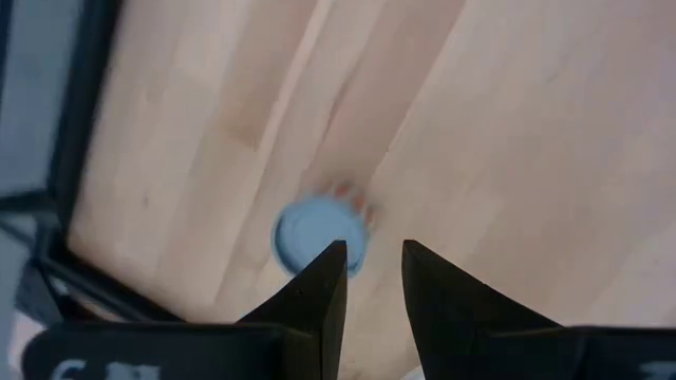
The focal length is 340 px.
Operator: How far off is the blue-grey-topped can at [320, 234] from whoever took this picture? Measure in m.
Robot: About 0.224 metres from the camera.
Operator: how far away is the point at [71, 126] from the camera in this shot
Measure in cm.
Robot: I'd say 28.9 centimetres.
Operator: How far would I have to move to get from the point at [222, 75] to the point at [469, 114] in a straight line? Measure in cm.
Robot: Looks like 19.0 centimetres.
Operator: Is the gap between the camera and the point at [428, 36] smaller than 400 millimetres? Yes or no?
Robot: Yes
